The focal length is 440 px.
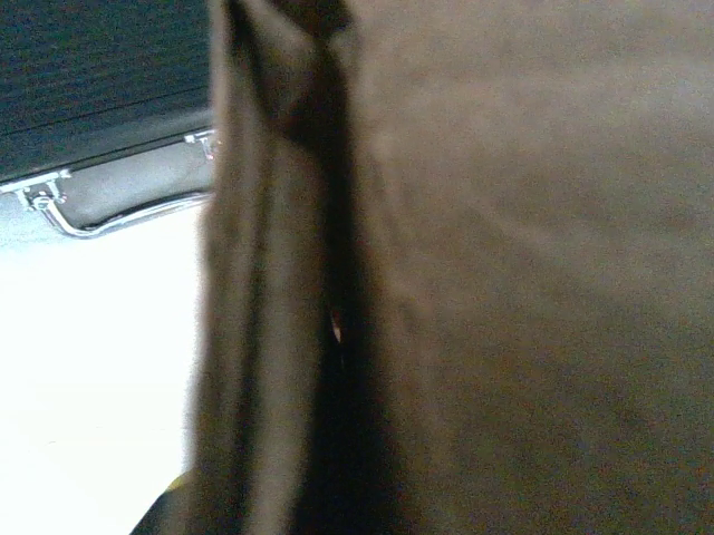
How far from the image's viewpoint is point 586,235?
0.609 ft

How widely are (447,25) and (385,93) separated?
1.91 inches

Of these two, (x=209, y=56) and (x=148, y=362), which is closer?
(x=209, y=56)

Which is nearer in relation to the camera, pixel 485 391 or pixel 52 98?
pixel 485 391

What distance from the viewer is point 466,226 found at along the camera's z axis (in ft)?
0.641

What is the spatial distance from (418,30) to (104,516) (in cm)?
35.0

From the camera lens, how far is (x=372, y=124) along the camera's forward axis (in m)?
0.219

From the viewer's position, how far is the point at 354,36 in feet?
0.749

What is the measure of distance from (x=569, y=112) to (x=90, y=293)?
0.919 ft

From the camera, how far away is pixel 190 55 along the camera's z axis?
204 mm

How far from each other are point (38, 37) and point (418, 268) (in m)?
0.190

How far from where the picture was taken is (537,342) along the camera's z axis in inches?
6.69

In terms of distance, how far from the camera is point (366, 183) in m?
0.209

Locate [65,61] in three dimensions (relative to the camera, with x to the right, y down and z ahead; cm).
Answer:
(-12.5, -9.1, 19.0)

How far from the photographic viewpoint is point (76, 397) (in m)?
0.267

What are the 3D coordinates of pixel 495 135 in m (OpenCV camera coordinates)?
(0.069, -0.064, 0.208)

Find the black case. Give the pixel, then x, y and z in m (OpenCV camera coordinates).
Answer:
(102, 67), at (-0.111, -0.090, 0.194)

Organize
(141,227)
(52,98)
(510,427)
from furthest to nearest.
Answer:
(141,227) > (52,98) > (510,427)
